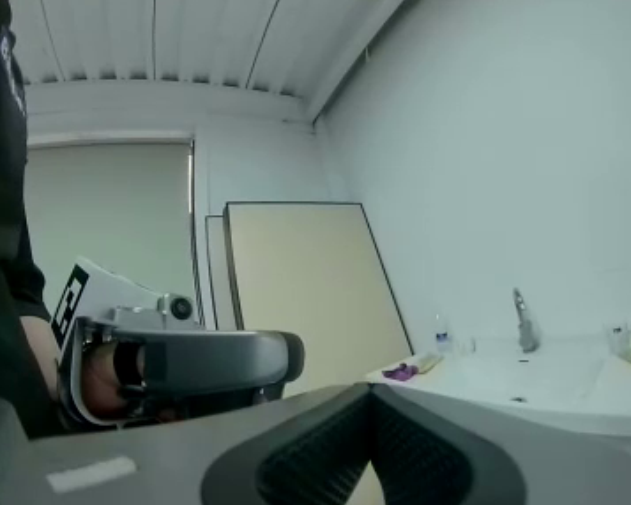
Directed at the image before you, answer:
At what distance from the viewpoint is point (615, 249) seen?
0.514 metres

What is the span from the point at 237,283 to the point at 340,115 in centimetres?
153.0

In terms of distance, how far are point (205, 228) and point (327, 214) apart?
78.8 centimetres

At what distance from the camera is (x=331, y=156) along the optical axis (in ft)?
7.064

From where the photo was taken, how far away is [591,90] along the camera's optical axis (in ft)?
1.686

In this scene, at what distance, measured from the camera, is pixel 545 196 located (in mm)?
732

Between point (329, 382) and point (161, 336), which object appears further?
point (329, 382)

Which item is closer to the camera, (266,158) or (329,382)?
(329,382)

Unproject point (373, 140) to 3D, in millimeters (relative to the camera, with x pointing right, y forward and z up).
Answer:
(362, 1654, 743)

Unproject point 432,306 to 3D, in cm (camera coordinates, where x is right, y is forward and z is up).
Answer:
(60.7, 130.0, -28.9)

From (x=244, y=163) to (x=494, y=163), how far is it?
5.494 ft

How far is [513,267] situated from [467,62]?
0.973 meters

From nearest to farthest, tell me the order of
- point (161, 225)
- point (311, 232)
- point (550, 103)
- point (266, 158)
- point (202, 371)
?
point (202, 371) → point (550, 103) → point (311, 232) → point (161, 225) → point (266, 158)

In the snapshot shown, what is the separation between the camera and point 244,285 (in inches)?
53.20

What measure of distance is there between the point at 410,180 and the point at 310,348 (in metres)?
1.044

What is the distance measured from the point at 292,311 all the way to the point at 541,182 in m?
1.261

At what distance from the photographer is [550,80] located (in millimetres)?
639

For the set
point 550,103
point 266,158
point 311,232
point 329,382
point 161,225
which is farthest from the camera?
point 266,158

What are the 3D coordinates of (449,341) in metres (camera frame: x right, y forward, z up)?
(0.612, 1.101, -0.424)

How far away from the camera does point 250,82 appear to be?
1.976 m

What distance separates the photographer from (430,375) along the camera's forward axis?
3.089 ft

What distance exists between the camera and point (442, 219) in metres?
1.196

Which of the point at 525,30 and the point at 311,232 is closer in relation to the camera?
the point at 525,30
